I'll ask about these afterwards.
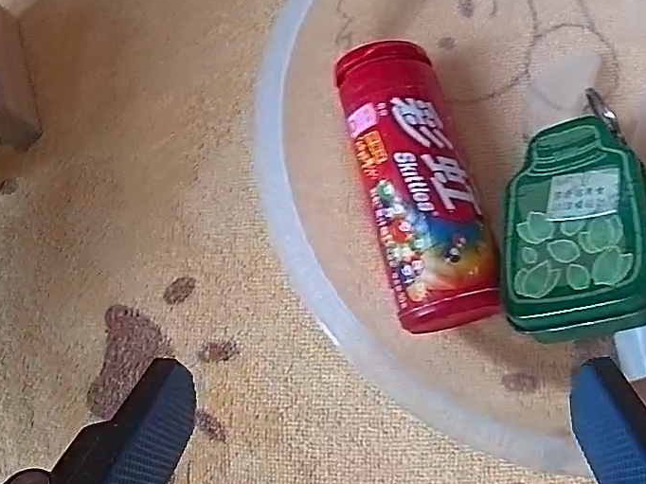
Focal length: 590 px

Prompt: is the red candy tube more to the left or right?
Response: Right

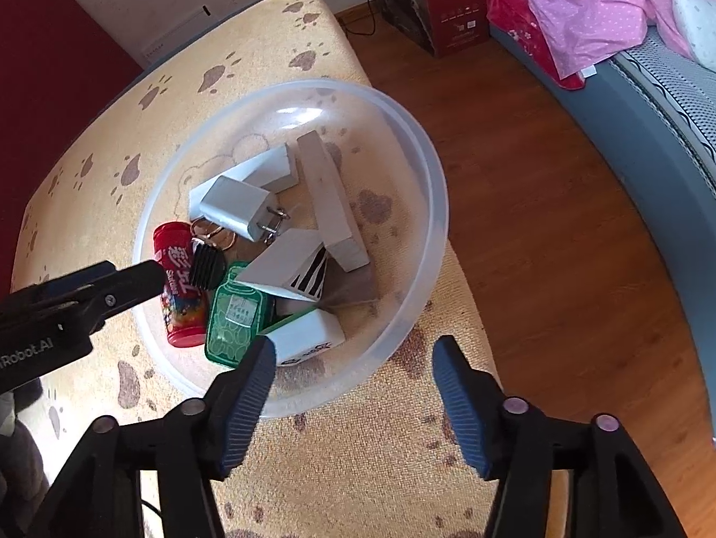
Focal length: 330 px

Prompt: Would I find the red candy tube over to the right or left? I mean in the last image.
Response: Left

